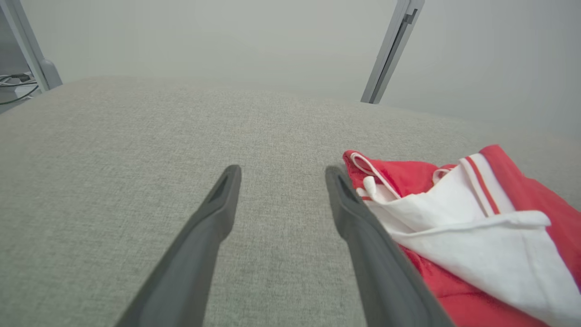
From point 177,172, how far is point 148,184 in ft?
0.08

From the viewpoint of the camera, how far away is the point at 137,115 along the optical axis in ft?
0.85

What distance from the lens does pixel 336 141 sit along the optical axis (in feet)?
0.86

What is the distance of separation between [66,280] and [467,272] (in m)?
0.24

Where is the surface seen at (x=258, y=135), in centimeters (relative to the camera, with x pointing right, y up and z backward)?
(-3.5, 2.4, -25.2)

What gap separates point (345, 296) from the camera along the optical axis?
13.6 centimetres

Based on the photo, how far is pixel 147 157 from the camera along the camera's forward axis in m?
0.20

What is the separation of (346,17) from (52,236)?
25.69 inches

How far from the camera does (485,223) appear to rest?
135 mm

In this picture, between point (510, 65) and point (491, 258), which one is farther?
point (510, 65)

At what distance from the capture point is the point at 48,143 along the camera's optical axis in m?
0.20

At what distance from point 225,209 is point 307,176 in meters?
0.14

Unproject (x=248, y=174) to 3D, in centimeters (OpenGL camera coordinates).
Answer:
(-3.8, -1.6, -20.2)

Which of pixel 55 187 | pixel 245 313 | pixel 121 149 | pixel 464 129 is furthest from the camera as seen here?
pixel 464 129

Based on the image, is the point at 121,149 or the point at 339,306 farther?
the point at 121,149

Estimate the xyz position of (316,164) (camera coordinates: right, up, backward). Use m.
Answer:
(0.026, -0.008, -0.225)

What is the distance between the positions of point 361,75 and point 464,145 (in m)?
0.41

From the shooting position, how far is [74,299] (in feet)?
0.38

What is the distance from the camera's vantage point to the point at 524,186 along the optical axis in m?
0.15

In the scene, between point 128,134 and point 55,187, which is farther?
point 128,134

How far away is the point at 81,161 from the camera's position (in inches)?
7.48

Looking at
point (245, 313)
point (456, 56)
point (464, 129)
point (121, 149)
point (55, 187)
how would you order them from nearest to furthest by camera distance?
point (245, 313) < point (55, 187) < point (121, 149) < point (464, 129) < point (456, 56)

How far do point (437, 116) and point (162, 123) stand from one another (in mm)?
411
